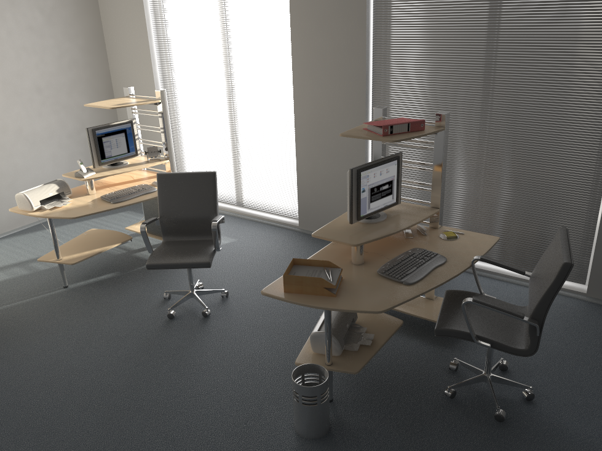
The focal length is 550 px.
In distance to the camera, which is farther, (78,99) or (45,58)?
(78,99)

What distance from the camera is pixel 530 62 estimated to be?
4090 mm

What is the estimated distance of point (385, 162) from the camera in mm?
3624

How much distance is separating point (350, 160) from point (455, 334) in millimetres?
2485

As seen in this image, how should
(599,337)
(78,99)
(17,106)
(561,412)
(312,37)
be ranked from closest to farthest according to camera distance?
(561,412), (599,337), (312,37), (17,106), (78,99)

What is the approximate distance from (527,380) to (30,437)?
3.07 meters

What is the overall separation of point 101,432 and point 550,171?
12.1 ft

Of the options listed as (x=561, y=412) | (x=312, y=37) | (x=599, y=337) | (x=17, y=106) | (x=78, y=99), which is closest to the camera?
(x=561, y=412)

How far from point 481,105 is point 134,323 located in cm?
327

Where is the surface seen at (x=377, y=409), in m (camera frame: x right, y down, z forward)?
(0.46, 1.11, 3.30)

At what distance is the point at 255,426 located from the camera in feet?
10.5

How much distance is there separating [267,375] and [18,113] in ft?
14.1

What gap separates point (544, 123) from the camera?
4176 millimetres

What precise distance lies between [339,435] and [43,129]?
5.00 meters

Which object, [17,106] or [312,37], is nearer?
[312,37]

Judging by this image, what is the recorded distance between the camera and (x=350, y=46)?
481 cm

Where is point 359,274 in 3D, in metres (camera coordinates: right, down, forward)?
(0.36, 0.30, 3.35)

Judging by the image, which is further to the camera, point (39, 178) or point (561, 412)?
point (39, 178)

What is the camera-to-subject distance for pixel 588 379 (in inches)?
137

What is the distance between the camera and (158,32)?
6.16 metres

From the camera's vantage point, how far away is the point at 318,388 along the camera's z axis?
2963mm

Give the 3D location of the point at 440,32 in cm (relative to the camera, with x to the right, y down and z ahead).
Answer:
(112, -155, 439)

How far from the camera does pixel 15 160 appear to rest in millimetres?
6027
